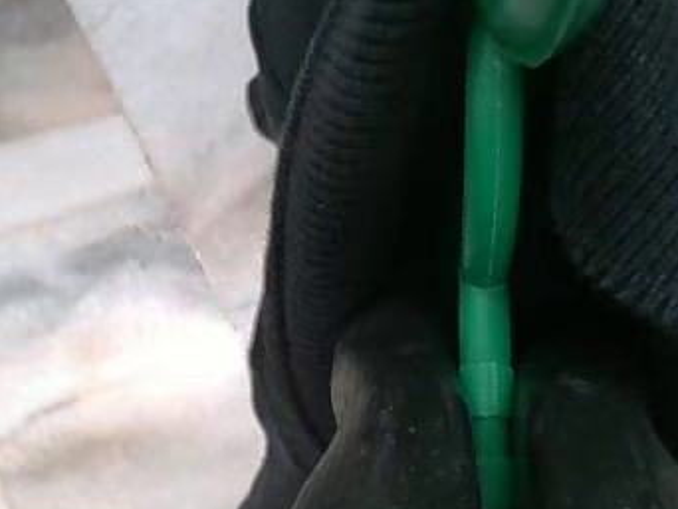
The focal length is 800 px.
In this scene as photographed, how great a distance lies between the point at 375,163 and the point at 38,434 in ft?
2.639

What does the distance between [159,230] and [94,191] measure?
0.306ft

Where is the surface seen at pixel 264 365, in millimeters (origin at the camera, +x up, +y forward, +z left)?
(-16, 116, 11)

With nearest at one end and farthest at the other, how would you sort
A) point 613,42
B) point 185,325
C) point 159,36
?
point 613,42 → point 185,325 → point 159,36

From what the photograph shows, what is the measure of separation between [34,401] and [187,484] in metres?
0.180

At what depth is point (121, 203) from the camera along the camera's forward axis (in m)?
0.914

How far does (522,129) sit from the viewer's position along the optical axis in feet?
0.242

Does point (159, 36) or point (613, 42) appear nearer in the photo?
point (613, 42)

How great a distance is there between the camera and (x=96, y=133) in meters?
0.955

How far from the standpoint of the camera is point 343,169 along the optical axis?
0.273ft

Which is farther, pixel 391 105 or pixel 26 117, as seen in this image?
pixel 26 117

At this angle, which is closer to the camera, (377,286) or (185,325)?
(377,286)

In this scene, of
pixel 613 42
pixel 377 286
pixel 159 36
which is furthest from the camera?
pixel 159 36

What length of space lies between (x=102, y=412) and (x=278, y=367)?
0.752m

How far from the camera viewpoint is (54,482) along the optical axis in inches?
30.74

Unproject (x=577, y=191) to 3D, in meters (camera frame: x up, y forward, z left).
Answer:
(0.006, 0.071, -0.022)

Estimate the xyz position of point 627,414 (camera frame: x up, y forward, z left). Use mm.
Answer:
(-14, 68, -26)

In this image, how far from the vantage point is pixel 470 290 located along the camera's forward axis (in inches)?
3.22

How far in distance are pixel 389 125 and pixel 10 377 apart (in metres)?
0.837

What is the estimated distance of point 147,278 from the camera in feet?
2.863

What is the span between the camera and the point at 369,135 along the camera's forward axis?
0.080 metres

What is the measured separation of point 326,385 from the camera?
0.104m
